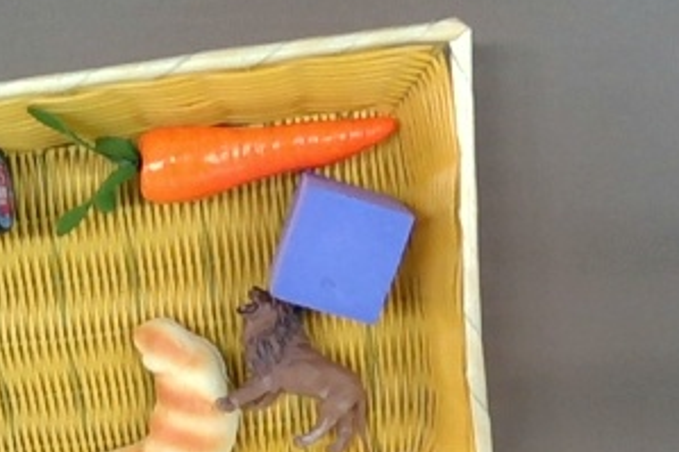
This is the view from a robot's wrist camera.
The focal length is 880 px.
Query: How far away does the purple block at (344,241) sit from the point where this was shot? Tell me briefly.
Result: About 45.6 cm from the camera.
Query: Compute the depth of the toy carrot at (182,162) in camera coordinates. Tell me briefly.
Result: 46.5 cm, roughly.
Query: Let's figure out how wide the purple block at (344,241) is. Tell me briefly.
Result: Looks like 6.0 cm.
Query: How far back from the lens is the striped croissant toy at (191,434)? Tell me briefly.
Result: Somewhere near 51.3 cm.
